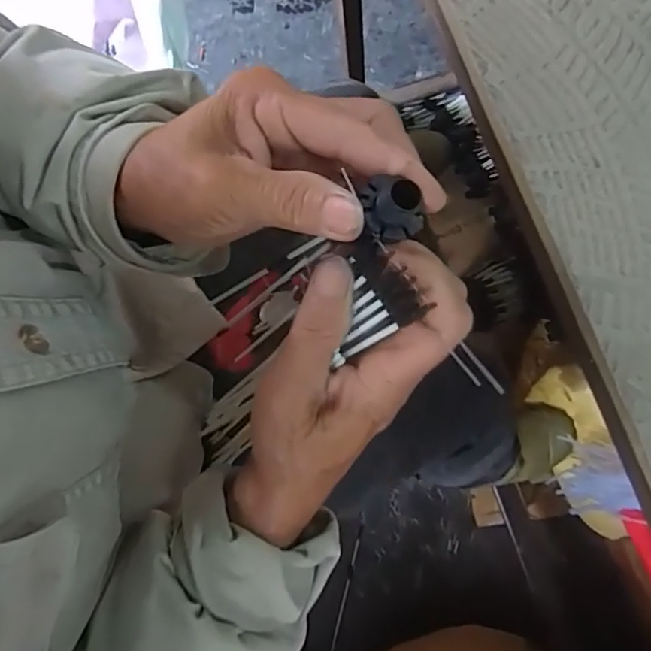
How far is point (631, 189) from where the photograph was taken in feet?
0.902

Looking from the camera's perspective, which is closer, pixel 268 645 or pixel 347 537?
pixel 268 645

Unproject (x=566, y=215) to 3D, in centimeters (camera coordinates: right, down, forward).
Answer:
(12.2, -5.6, 27.4)

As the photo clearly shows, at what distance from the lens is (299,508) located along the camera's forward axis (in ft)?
0.814

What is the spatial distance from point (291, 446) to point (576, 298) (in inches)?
6.13

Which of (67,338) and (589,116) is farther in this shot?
(589,116)

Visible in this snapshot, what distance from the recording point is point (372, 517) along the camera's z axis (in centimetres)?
105.2

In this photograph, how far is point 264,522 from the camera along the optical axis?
0.252m

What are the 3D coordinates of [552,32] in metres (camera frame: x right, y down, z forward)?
(0.124, -0.160, 0.288)

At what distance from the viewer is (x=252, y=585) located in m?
0.259

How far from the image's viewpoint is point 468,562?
3.368ft

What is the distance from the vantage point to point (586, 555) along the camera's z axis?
99.3 centimetres

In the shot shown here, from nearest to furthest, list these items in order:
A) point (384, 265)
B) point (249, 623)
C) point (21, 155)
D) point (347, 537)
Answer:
point (384, 265) < point (21, 155) < point (249, 623) < point (347, 537)

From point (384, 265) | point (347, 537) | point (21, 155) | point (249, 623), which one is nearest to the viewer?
point (384, 265)

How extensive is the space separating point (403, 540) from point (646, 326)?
0.869 m

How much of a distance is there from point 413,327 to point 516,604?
0.981m

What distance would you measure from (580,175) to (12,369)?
0.262 metres

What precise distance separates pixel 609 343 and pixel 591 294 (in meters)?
0.025

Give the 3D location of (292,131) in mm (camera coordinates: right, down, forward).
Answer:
(-11, -70, 204)

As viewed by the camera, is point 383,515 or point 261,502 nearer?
point 261,502

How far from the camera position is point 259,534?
0.254 metres

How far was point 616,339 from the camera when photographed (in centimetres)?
26.6

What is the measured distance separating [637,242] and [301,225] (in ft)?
0.584
